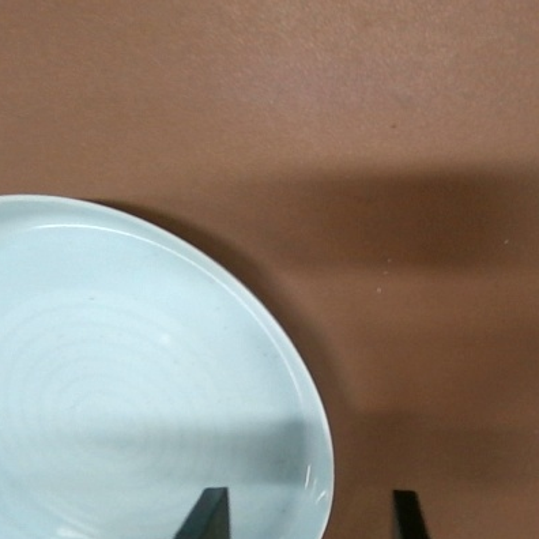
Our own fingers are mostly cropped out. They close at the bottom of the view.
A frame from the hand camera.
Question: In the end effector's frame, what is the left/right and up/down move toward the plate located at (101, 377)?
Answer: 8.4 cm left, 3.6 cm up.

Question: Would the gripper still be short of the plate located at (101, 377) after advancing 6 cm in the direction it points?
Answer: No.

